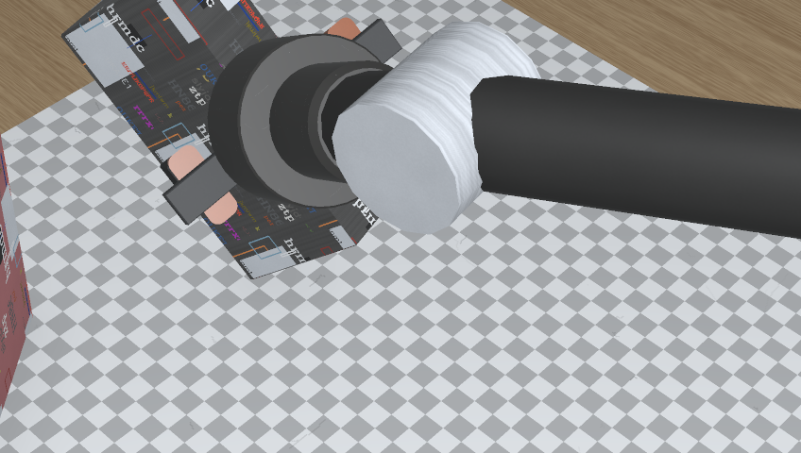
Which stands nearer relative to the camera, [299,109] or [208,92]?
[299,109]

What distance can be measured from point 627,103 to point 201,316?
391 millimetres

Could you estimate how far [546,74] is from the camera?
1006mm

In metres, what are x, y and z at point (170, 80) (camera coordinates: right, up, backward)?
(-0.113, 0.071, -0.777)

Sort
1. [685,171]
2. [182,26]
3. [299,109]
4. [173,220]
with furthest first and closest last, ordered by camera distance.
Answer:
[173,220] → [182,26] → [299,109] → [685,171]

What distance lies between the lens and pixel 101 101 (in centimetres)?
96.7

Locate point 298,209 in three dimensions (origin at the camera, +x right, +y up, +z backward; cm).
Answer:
(-5.1, 0.8, -78.9)

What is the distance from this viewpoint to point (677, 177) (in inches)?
19.73

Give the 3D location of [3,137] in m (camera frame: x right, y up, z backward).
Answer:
(-0.235, 0.053, -0.941)

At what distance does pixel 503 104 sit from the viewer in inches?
20.80

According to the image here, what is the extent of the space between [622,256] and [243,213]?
0.733 feet

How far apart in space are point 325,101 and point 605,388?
287 mm

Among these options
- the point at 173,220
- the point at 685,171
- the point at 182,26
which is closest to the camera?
the point at 685,171

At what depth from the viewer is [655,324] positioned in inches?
33.96

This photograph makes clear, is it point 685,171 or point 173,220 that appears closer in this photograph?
point 685,171

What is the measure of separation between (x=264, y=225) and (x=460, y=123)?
0.299 m

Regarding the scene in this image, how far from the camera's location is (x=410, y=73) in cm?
53.9

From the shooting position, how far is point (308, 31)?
1.024 meters

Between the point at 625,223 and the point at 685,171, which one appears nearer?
the point at 685,171

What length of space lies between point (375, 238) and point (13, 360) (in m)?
0.212

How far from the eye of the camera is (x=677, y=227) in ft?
3.002

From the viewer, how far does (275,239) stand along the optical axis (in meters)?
0.813
